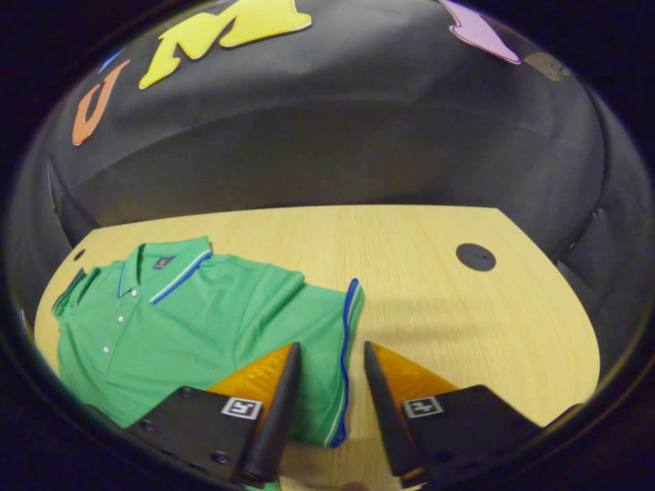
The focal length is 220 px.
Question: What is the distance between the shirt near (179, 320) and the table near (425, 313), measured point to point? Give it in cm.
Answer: Roughly 23.6 cm.

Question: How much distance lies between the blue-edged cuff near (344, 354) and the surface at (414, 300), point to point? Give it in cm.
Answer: Roughly 8.7 cm.

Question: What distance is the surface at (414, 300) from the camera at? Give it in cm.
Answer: Roughly 18.6 cm.

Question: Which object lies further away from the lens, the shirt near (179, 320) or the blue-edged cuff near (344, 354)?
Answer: The shirt.

